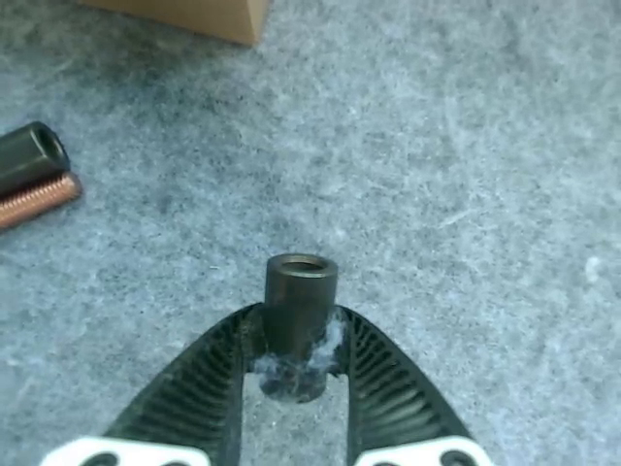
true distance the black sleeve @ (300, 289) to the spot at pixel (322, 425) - 68 mm.
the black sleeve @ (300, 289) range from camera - 106 mm.
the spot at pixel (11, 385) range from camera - 148 mm.
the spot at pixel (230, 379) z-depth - 95 mm.
